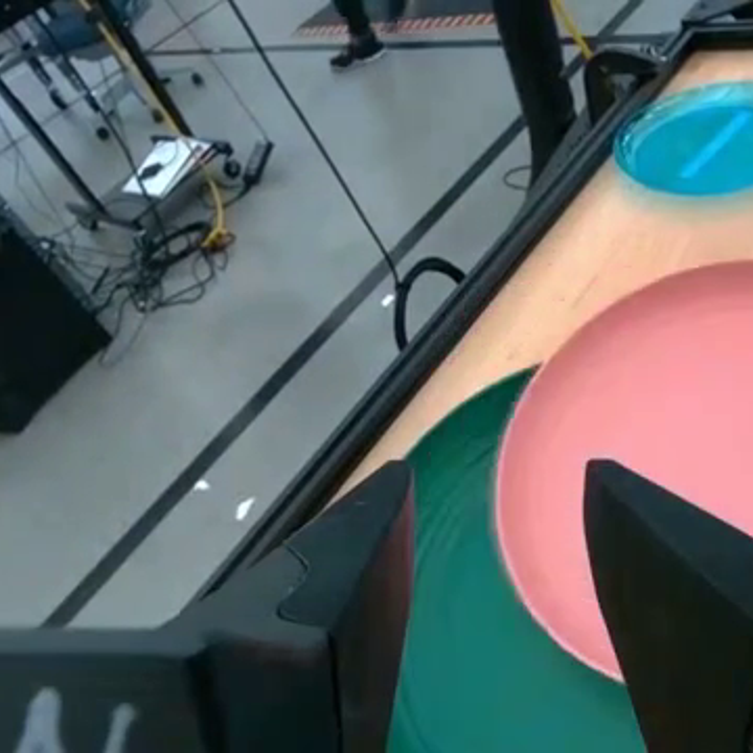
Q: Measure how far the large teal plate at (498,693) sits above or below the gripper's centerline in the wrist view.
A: down by 17.9cm
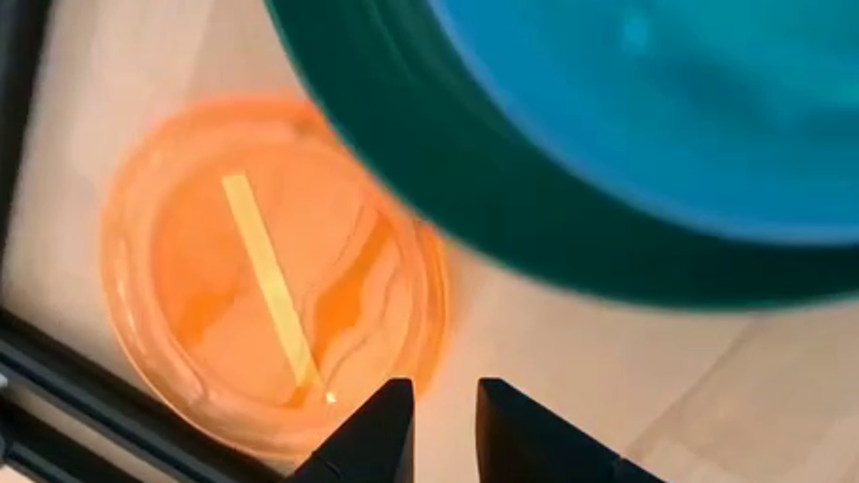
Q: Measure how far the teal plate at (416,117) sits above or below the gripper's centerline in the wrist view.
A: up by 4.7cm
